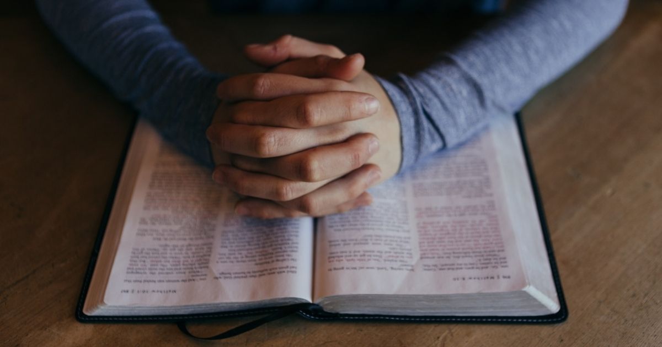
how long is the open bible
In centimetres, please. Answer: 30.0 centimeters
